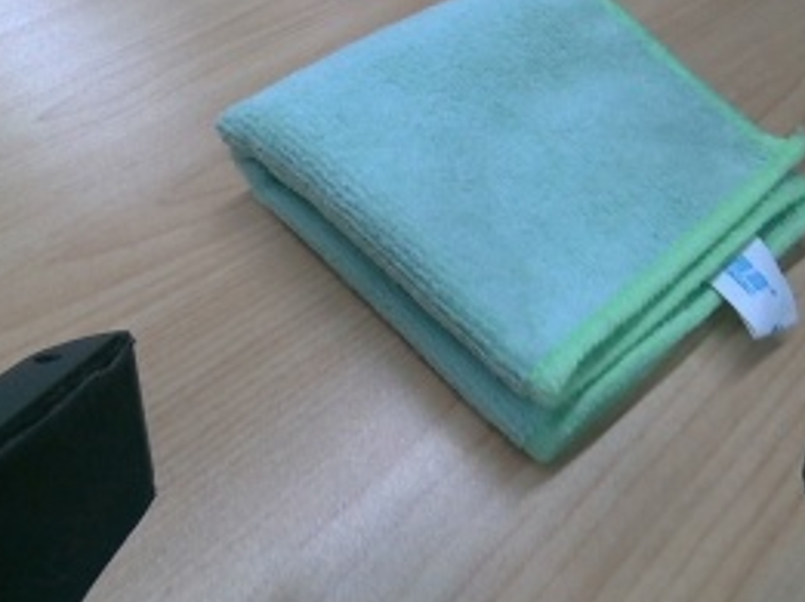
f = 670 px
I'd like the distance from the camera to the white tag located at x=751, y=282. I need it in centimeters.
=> 17.0 centimeters
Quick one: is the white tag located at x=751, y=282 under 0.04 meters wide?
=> yes
